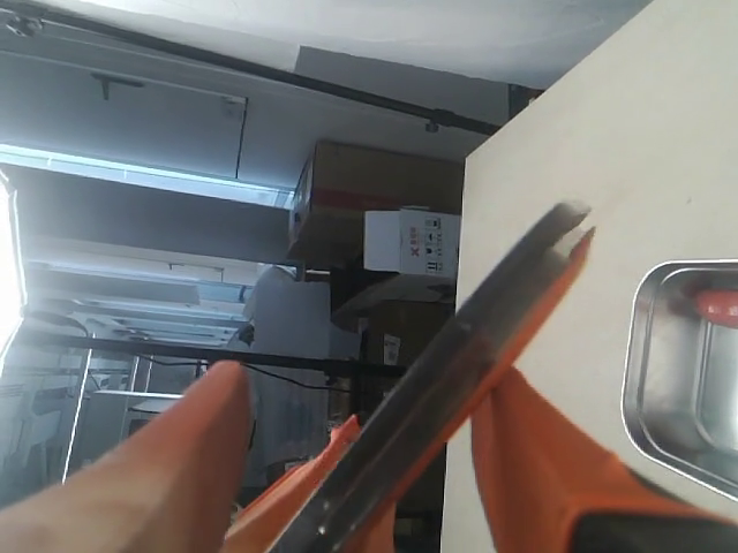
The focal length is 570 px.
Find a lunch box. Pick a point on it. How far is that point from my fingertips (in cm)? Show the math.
Where the fingertips would meet: pixel (364, 403), depth ~ 12.0 cm
Lunch box: pixel (646, 393), depth ~ 45.7 cm
Forward = object depth - fingertip depth = 45.7 - 12.0 = 33.7 cm
Right of the fingertips ~ 22.3 cm
Down from the fingertips ~ 8.0 cm
Distance = sqrt(forward**2 + right**2 + down**2) = sqrt(33.7**2 + 22.3**2 + 8.0**2) = 41.2 cm
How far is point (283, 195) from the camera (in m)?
2.603
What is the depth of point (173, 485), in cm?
7.4
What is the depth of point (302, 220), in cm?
213.8
